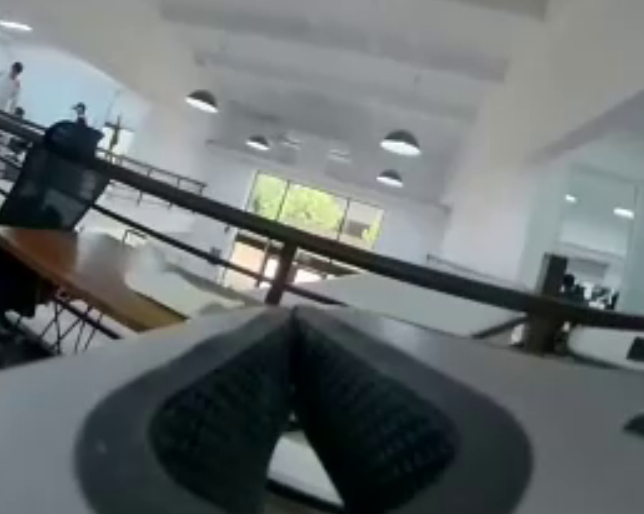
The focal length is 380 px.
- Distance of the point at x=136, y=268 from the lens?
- 1.18 m.
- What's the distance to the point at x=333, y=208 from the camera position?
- 6.24 m.
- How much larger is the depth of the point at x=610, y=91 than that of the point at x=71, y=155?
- 0.49 m.
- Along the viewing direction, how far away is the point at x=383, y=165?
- 6.09 m.
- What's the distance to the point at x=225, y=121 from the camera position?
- 6.00 m.
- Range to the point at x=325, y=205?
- 6.25 m.
